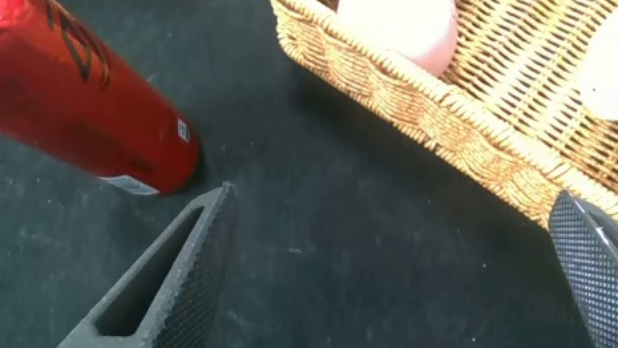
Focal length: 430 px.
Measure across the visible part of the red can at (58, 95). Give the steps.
Real size ≈ 5.1 cm
Endpoints: (36, 146), (88, 29)
Size in pixels = √((88 - 36)² + (146 - 29)²) = 128 px
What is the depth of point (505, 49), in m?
0.26
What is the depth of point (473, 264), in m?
0.23
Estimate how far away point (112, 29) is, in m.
0.29
